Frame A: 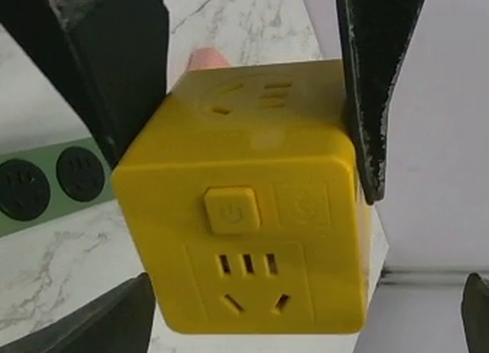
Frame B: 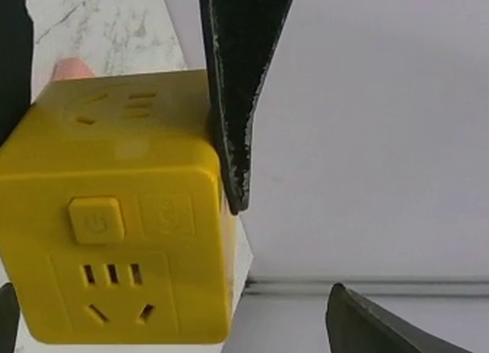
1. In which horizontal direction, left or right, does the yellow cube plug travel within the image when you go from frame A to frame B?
left
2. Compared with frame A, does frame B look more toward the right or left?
right
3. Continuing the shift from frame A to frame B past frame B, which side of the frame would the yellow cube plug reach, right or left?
left
